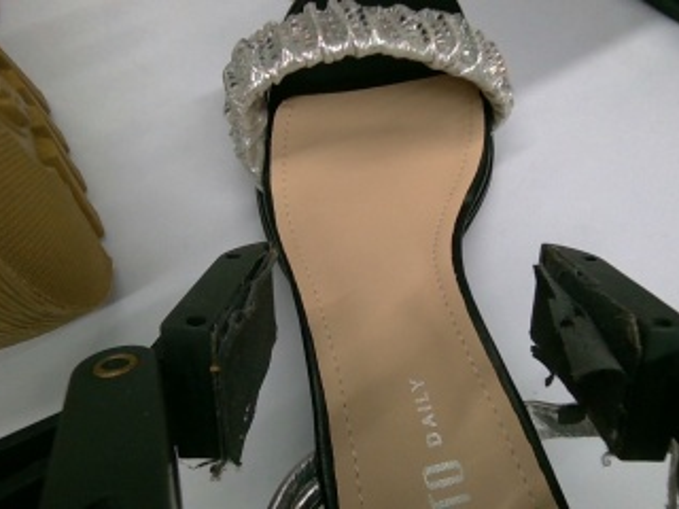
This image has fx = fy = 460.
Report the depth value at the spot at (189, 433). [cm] 7.3
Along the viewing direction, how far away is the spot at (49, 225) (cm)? 11.5
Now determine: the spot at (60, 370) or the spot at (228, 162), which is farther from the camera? spot at (228, 162)
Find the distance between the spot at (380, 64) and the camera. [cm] 16.6
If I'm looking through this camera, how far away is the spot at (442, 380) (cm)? 11.2
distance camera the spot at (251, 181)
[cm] 17.2
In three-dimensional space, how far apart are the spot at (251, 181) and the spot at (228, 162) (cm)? 1.2
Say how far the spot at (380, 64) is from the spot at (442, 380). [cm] 11.4
